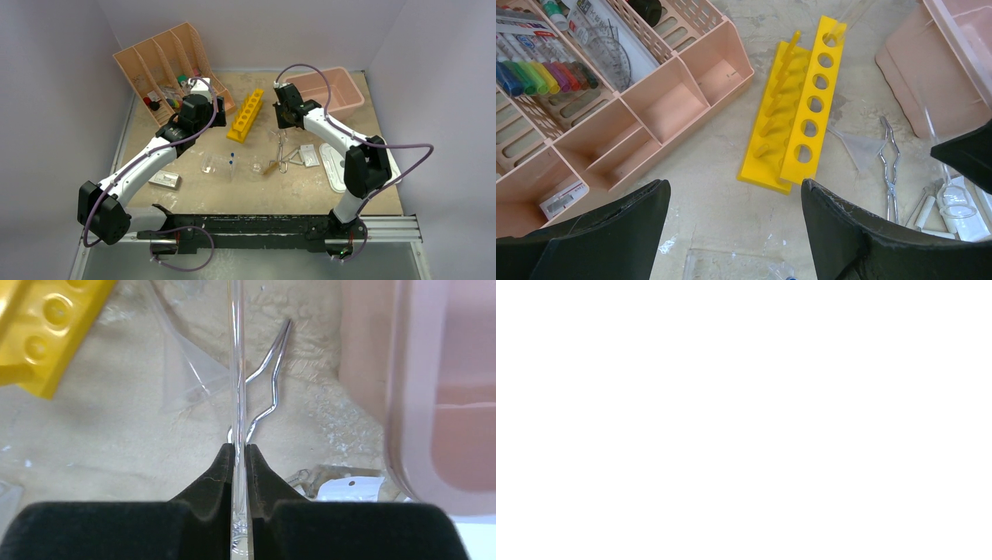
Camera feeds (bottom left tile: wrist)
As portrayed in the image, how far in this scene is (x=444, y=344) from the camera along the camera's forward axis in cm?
23.8

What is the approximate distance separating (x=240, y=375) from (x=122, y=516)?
0.703 feet

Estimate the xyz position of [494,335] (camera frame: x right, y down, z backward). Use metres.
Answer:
(0.198, -0.068, -0.238)

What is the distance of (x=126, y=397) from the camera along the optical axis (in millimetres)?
245

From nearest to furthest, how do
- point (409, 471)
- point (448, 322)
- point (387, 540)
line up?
point (387, 540), point (409, 471), point (448, 322)

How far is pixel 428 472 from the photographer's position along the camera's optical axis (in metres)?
0.110

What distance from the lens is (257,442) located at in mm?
259

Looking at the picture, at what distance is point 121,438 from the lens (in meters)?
0.254

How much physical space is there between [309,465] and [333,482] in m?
0.025

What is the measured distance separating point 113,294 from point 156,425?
108 mm

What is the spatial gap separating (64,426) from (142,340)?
10.3 centimetres

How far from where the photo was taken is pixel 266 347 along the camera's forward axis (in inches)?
9.37

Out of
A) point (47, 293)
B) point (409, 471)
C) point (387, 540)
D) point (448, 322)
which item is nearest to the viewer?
point (387, 540)

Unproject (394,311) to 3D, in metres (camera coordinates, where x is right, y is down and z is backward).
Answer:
(0.050, -0.037, -0.101)

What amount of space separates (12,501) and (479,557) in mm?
441

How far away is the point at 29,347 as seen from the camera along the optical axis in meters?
0.218

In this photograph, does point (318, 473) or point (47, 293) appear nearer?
point (47, 293)

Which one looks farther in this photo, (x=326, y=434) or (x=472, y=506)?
(x=326, y=434)

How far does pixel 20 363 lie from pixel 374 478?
30.4 cm

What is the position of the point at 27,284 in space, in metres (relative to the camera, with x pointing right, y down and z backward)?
(-0.109, -0.067, -0.142)

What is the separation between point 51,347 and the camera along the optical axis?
219 mm

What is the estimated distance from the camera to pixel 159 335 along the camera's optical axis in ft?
0.764

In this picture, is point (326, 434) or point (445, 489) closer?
point (445, 489)
